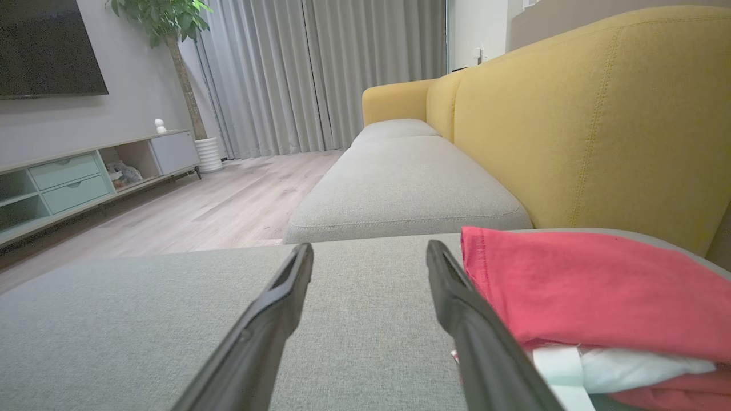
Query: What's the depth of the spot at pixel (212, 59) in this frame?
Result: Estimated at 334.2 cm.
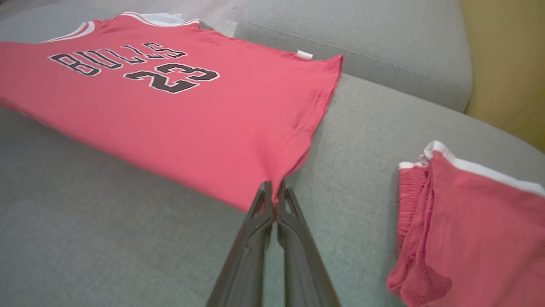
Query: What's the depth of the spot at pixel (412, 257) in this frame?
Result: Estimated at 15.3 cm.
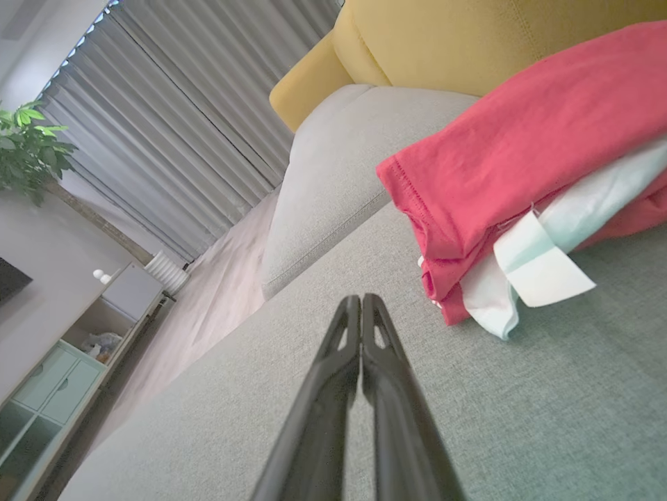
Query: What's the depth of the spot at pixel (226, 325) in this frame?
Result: Estimated at 170.3 cm.
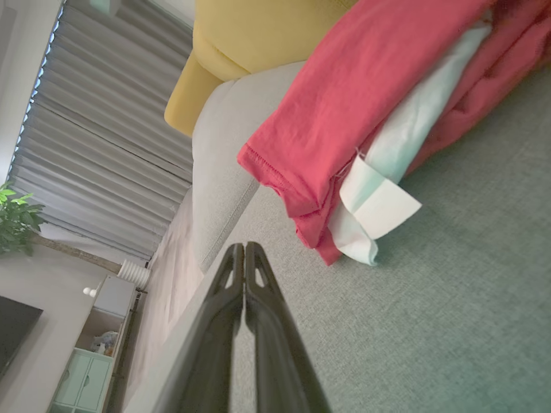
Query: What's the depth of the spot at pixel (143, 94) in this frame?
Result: Estimated at 320.8 cm.
